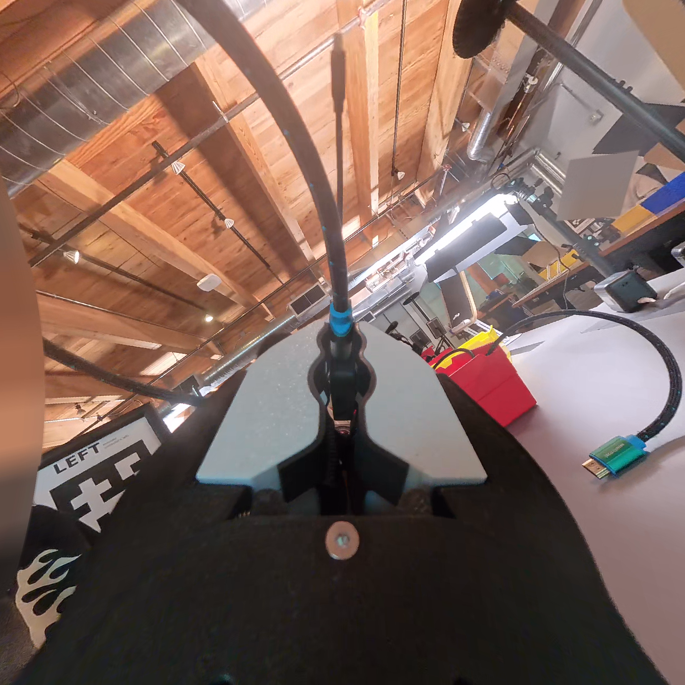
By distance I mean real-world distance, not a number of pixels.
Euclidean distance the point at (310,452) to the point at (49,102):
206 cm
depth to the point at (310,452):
7 cm
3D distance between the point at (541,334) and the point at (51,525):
104 cm
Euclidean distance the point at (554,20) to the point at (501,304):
358 cm
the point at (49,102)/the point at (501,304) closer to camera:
the point at (49,102)
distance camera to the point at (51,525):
29 cm
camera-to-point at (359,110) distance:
298 cm
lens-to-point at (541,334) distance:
83 cm
